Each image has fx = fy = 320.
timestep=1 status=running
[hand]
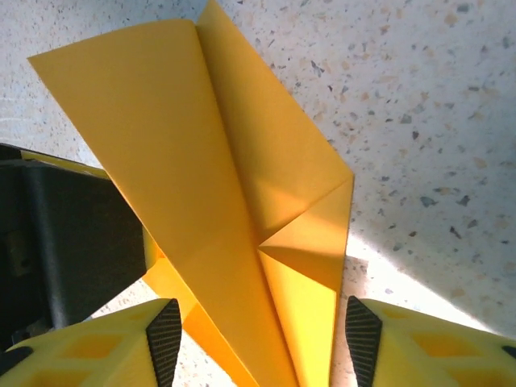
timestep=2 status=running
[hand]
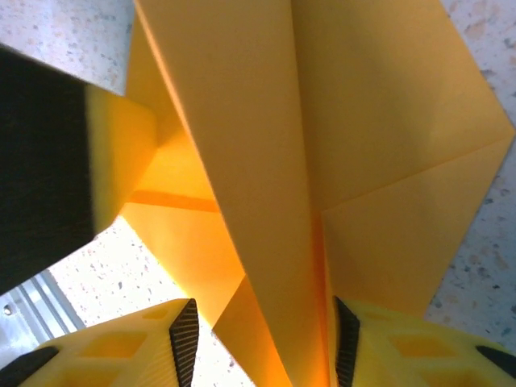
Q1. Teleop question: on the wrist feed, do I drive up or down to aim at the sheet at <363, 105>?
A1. Up.

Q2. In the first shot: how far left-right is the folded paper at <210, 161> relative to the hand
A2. Left: 21 mm.

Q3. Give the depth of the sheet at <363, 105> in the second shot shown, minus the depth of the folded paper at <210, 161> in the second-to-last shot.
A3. -40 mm.

